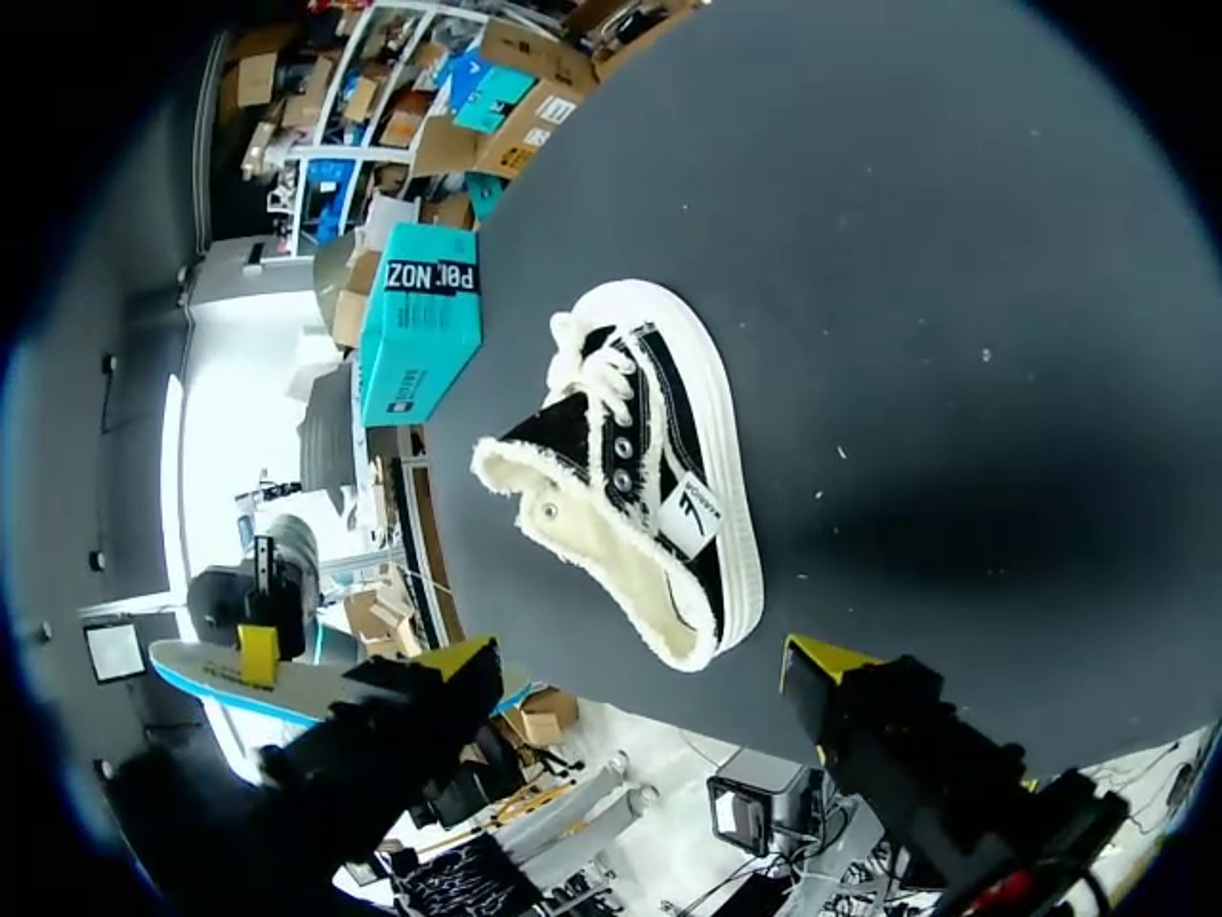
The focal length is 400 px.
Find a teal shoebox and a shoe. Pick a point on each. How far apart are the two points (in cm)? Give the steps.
Teal shoebox: pixel (422, 316), depth ≈ 44.5 cm
Shoe: pixel (625, 469), depth ≈ 19.9 cm
Offset in the image plane ≈ 35.6 cm
Depth offset = 44.5 − 19.9 = 24.6 cm
Distance = √(offset in the image plane² + depth offset²) = √(35.6² + 24.6²) = 43.3 cm
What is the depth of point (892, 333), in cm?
16.2
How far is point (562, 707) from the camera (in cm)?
185.7
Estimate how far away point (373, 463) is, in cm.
144.3
